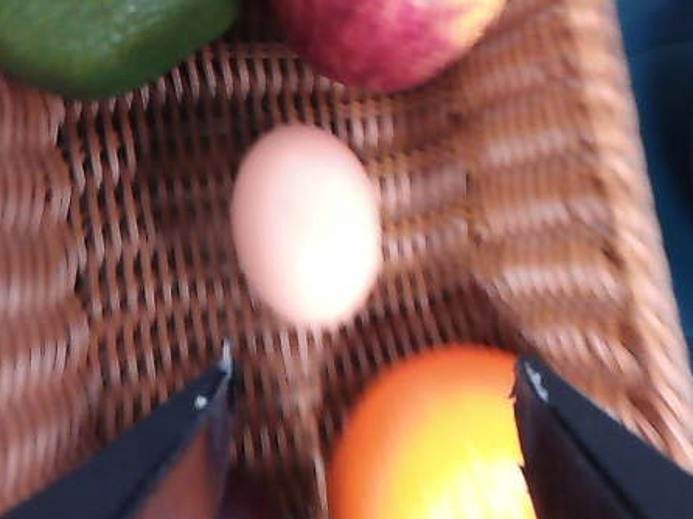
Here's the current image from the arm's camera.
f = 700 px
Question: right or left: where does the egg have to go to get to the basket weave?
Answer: left

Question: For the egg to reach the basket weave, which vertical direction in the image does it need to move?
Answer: down

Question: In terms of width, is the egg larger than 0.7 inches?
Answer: yes

